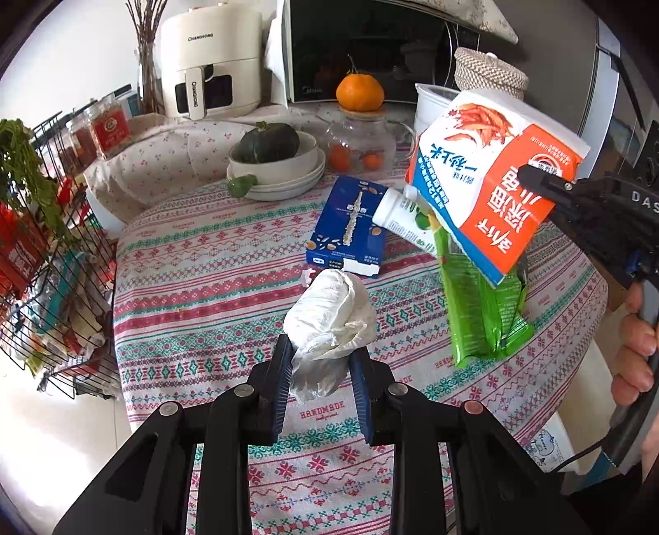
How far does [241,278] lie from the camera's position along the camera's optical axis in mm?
303

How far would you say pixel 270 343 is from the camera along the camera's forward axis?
254 mm

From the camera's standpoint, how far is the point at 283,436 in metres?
0.192

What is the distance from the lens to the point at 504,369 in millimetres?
228

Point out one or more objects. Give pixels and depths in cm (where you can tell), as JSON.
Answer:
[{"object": "small white bottle", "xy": [396, 214], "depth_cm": 29.1}, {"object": "green snack bag", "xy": [481, 313], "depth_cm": 25.1}, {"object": "dark squash", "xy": [269, 143], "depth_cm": 35.5}, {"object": "crumpled white tissue wad", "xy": [329, 313], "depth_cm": 10.4}, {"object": "glass teapot", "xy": [358, 144]}, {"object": "blue box", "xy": [349, 226], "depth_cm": 32.8}]

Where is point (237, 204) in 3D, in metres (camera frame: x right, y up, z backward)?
(-0.143, 0.124, -0.402)

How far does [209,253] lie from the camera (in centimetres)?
32.9

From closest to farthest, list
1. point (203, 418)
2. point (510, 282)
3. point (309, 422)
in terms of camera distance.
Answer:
point (203, 418), point (309, 422), point (510, 282)

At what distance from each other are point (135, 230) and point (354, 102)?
43.1 centimetres

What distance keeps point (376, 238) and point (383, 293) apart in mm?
72

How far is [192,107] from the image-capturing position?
0.366 metres

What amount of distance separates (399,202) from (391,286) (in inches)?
4.07

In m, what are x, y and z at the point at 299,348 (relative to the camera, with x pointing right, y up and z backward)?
(-0.010, -0.029, -0.102)

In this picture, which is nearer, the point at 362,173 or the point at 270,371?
the point at 270,371

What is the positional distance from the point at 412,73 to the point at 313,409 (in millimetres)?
637

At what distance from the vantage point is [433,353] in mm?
247

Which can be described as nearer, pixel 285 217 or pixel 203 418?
pixel 203 418

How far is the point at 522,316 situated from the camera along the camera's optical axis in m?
0.271
